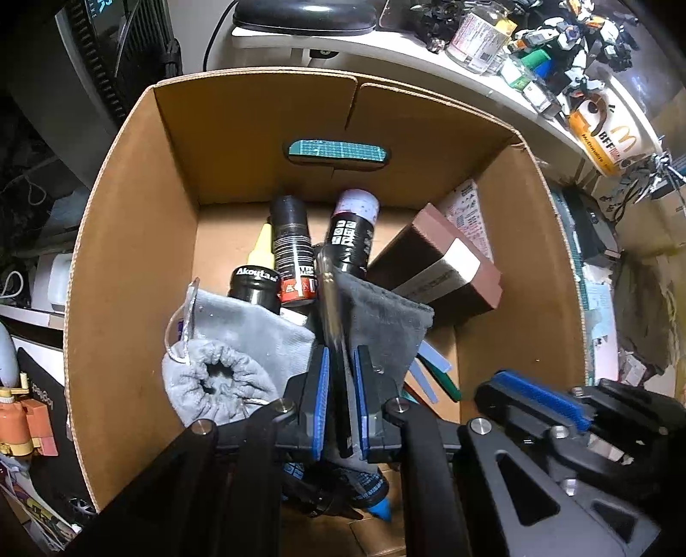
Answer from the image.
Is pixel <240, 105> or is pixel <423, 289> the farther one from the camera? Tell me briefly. Of pixel <240, 105> and pixel <423, 289>, the one sitting further away is pixel <423, 289>.
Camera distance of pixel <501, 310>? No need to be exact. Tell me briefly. The estimated depth of pixel <501, 310> from the camera is 19 cm.
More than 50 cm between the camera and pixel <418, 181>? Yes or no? no
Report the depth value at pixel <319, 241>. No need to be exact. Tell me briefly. Seen from the camera, pixel <319, 241> lies at a depth of 25 cm.
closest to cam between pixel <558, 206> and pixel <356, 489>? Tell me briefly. For pixel <558, 206> versus pixel <356, 489>, closer to the camera is pixel <356, 489>.
